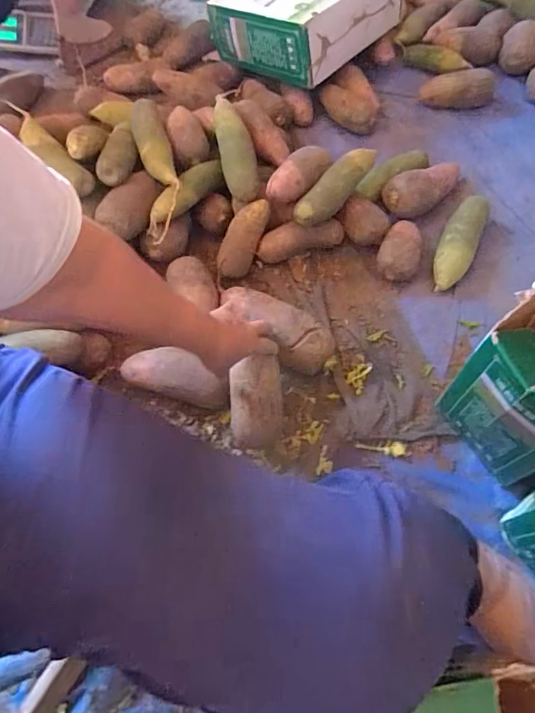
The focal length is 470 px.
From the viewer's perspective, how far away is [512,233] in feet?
2.57

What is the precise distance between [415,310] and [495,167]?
0.36m

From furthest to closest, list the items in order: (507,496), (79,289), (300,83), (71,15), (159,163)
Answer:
(71,15)
(300,83)
(159,163)
(507,496)
(79,289)

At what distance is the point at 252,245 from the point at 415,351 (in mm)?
313

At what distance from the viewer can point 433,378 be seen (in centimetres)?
71.5

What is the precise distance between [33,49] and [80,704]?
123.1 cm

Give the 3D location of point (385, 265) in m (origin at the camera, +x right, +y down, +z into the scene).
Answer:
(0.198, -0.157, 0.753)

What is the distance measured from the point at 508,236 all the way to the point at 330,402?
0.44 metres

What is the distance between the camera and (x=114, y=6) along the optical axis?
1061 mm

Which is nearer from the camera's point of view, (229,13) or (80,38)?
(229,13)

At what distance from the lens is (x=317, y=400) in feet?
2.33

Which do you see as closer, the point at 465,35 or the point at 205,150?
the point at 205,150

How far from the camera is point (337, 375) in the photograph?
0.72 meters

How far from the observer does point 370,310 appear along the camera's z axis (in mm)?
769

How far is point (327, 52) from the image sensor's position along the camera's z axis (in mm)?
802

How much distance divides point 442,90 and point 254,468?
94.7cm

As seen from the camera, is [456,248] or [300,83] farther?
[300,83]

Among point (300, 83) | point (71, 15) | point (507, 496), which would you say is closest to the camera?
point (507, 496)

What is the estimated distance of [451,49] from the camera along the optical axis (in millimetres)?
928

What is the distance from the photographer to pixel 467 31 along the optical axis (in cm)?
90.8

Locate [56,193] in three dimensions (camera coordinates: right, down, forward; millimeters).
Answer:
(-124, -99, 273)

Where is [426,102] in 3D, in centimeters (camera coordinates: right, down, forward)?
(35.0, -55.7, 91.9)

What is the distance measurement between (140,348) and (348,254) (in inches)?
14.97
